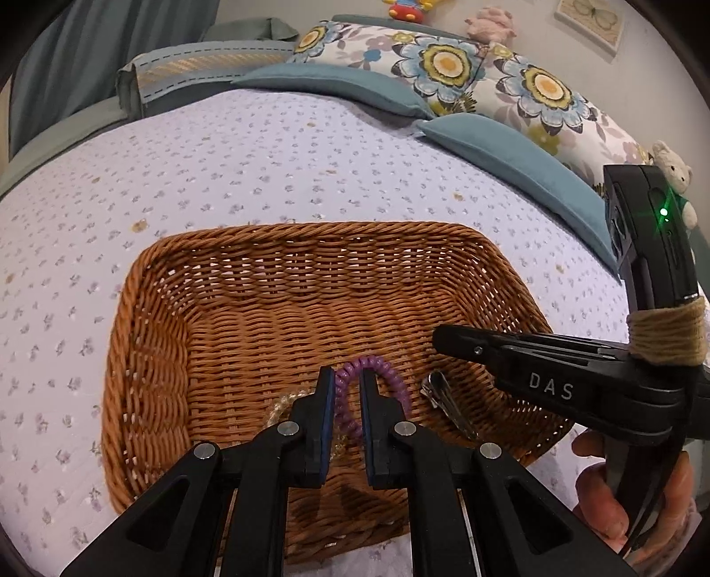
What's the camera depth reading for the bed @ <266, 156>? 377 millimetres
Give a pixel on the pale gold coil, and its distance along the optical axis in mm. <282, 406>, 156 millimetres
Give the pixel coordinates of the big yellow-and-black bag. not found
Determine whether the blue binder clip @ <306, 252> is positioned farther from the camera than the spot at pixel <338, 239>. not found
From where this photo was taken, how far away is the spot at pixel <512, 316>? 197 millimetres
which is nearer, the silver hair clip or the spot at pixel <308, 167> the silver hair clip
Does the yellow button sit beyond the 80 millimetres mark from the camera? not in view
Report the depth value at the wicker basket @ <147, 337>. 126 millimetres
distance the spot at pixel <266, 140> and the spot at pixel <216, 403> 456 millimetres
